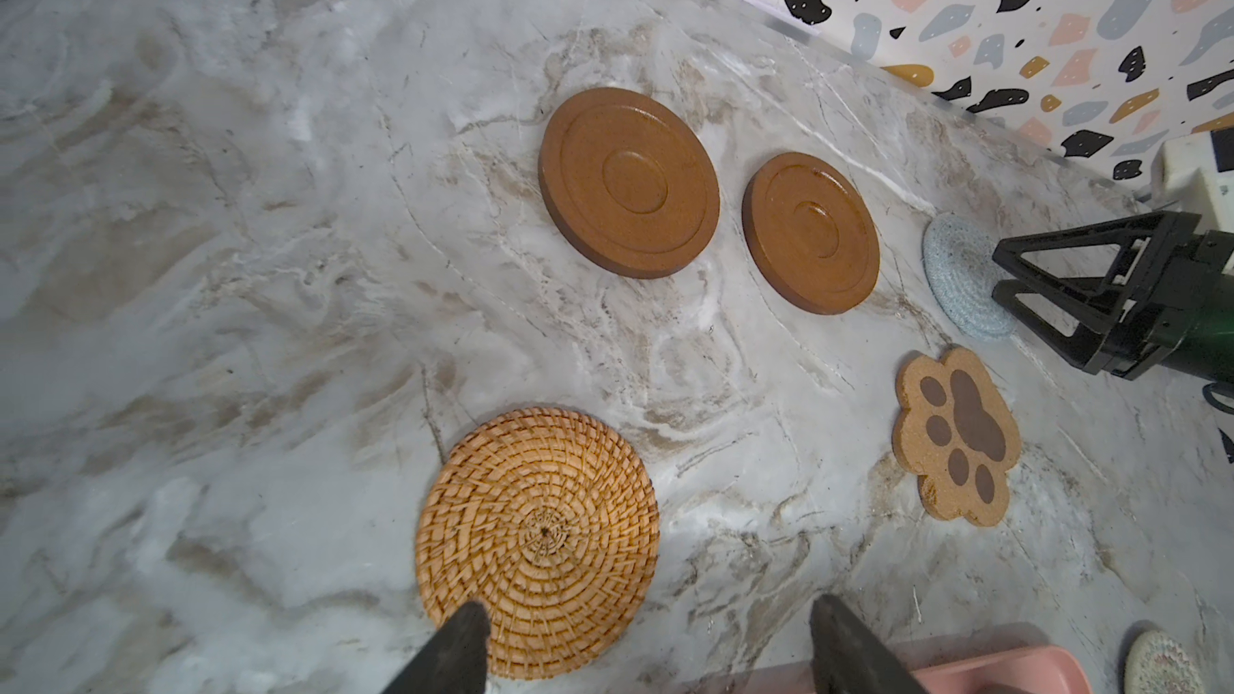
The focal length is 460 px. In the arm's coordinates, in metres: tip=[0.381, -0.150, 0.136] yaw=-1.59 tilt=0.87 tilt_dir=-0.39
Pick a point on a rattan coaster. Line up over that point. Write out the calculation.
Rattan coaster: at (538, 538)
Spot straight below the gripper: (539, 572)
Offset right in the picture ≈ -0.001 m
Offset up in the picture ≈ 0.013 m
Picture right, in the arm's axes = (cos(yaw), sin(yaw)) = (cos(-1.59), sin(-1.59)) = (-0.019, -1.000)
Picture up, in the arm's axes = (-sin(yaw), cos(yaw)) = (1.000, -0.019)
Move = offset right × picture right + offset up × picture up = -0.001 × (-0.019, -1.000) + 0.013 × (1.000, -0.019) = (0.013, 0.001) m
Target = tip + move = (0.381, -0.150) + (0.013, 0.001) = (0.394, -0.149) m
Length of the move = √(0.013² + 0.001²) = 0.013 m
Lined up before moving (within 0.02 m)? 0.013 < 0.02, so yes
